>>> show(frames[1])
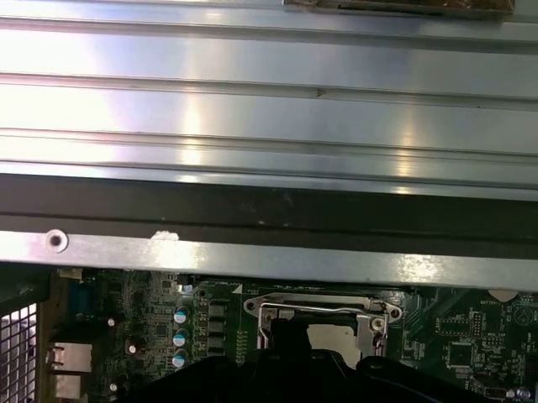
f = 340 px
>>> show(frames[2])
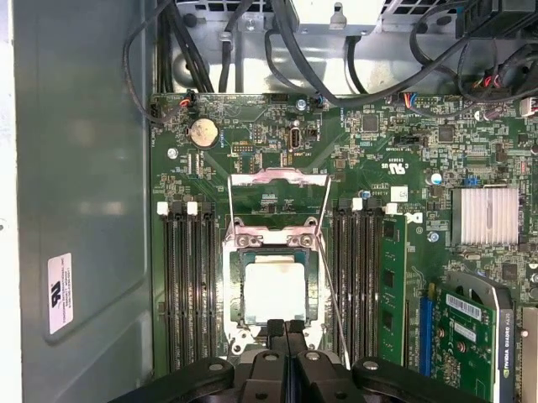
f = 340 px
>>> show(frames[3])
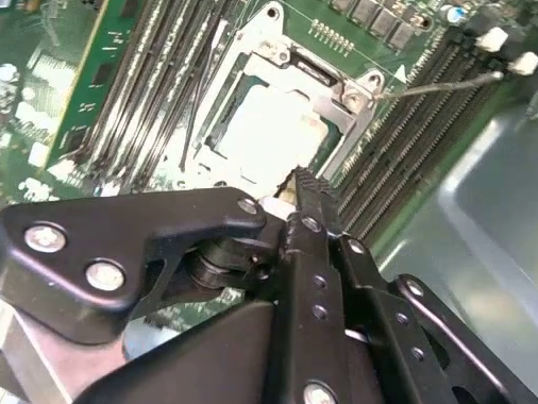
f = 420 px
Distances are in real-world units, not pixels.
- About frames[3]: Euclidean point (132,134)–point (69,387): 16.5 cm
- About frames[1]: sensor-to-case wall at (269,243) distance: 6.8 cm
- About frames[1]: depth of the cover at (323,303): 21.6 cm
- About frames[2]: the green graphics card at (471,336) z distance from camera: 20.0 cm
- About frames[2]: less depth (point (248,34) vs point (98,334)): point (98,334)
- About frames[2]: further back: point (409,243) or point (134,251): point (409,243)
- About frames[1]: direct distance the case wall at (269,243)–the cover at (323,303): 16.3 cm
